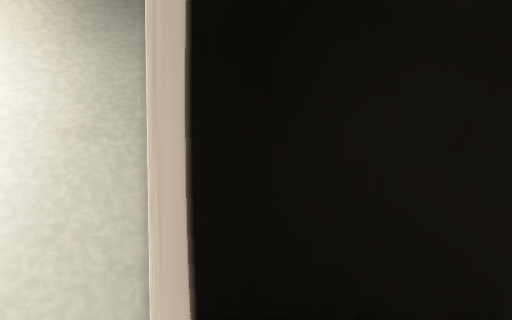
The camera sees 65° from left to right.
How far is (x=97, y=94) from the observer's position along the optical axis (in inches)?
84.57

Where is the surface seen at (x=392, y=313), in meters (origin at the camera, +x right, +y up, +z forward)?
(0.048, -0.053, 0.141)

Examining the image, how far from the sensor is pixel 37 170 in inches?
68.57

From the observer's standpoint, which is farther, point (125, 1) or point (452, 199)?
point (125, 1)

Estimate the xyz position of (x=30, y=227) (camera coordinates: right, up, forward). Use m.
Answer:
(-0.868, -0.260, 1.553)

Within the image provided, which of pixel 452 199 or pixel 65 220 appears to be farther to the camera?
pixel 65 220

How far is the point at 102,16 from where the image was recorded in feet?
8.826

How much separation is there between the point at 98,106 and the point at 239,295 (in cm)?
192.8

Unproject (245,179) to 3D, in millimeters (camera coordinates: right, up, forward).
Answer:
(-9, -17, 348)

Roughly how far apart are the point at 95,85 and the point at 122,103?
0.207 m

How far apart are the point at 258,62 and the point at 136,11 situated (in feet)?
9.244

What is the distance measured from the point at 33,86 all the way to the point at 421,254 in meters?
2.352

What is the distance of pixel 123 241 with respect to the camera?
1.584 metres

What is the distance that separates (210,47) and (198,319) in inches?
17.98

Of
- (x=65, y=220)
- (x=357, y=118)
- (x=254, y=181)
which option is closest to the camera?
(x=357, y=118)

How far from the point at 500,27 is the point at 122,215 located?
1.702 metres

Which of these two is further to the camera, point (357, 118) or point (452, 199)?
point (357, 118)

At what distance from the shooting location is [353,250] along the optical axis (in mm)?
167

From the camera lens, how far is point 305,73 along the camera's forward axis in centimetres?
21.4

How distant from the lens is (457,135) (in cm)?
11.0

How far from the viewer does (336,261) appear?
7.16 inches

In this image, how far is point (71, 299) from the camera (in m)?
1.396

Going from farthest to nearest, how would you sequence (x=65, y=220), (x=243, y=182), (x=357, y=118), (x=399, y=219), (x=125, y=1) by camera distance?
(x=125, y=1) > (x=65, y=220) > (x=243, y=182) > (x=357, y=118) > (x=399, y=219)
